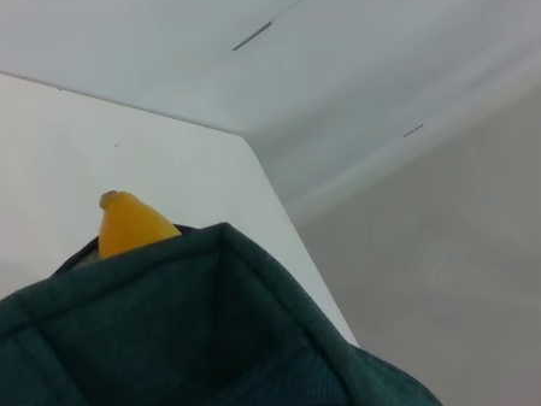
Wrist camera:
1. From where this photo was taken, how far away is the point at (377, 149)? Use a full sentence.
In this image, the depth of the point at (377, 149) is roughly 129.9cm.
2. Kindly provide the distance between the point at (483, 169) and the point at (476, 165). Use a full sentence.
The Euclidean distance from the point at (483, 169) to the point at (476, 165) measures 1.5cm.
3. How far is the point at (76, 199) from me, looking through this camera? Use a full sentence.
As far as I can tell, the point at (76, 199) is 50.6cm from the camera.
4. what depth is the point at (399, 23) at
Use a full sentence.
From where the picture was taken, the point at (399, 23) is about 78.0cm away.
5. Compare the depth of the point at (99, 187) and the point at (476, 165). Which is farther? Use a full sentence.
Of the point at (99, 187) and the point at (476, 165), the more distant from the viewpoint is the point at (476, 165).
